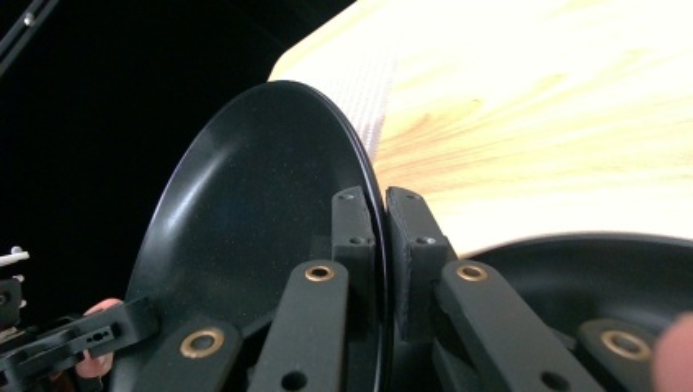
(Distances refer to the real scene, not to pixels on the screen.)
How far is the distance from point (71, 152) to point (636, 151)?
81.9cm

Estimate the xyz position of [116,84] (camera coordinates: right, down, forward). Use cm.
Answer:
(-43.4, -21.2, 66.8)

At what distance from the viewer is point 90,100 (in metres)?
0.65

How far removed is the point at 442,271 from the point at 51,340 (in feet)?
0.76

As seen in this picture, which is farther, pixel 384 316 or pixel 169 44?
pixel 169 44

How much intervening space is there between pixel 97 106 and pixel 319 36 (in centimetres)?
45.4

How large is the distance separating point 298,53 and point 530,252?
51.3 centimetres

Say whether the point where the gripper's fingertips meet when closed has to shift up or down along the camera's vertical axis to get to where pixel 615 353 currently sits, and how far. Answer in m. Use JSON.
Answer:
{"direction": "down", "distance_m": 0.016}

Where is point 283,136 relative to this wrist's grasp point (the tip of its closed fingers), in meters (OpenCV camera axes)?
(-0.040, -0.036, 0.066)

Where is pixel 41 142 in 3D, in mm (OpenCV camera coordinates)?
(-545, -94, 631)

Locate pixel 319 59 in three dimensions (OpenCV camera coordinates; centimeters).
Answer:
(-3.6, -18.6, 48.6)

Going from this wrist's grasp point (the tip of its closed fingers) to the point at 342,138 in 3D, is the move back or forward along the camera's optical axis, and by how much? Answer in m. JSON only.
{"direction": "forward", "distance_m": 0.019}

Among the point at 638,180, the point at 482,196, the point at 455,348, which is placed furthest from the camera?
the point at 482,196

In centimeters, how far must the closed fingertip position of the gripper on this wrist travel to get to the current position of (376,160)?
18.7

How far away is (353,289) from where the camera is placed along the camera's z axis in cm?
7.7

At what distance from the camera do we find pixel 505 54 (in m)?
0.24

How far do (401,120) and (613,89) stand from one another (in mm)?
147

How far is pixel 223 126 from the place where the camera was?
0.21 metres

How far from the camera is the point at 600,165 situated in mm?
168

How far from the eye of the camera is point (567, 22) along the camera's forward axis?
8.54 inches

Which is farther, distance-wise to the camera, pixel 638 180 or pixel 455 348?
pixel 638 180

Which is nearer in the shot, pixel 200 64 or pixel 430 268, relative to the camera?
pixel 430 268

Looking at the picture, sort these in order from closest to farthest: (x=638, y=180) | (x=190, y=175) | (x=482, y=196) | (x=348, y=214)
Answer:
(x=348, y=214) < (x=638, y=180) < (x=482, y=196) < (x=190, y=175)

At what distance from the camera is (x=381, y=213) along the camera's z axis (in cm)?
9.6

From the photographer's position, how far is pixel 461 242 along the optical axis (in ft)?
0.67

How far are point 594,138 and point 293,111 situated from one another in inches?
5.86

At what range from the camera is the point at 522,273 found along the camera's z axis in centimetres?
14.0
